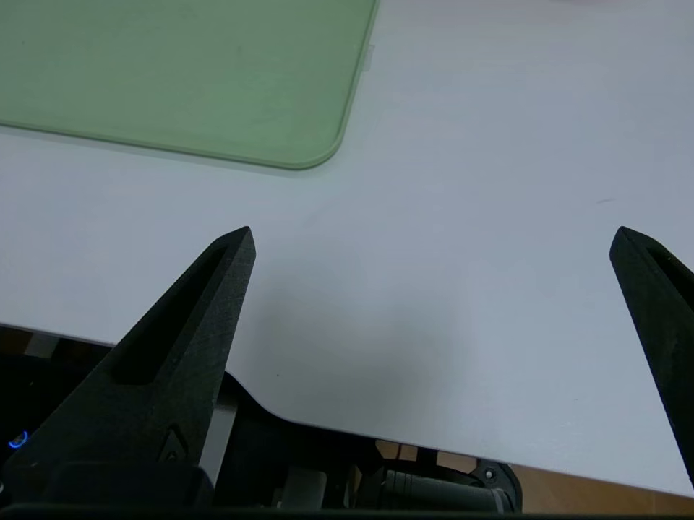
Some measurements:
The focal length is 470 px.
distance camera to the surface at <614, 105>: 36 cm
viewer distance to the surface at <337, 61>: 39 cm
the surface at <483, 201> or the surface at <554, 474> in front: the surface at <554, 474>
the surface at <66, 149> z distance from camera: 37 cm
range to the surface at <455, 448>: 27 cm
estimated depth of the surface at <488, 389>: 28 cm
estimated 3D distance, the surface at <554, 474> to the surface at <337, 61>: 34 cm
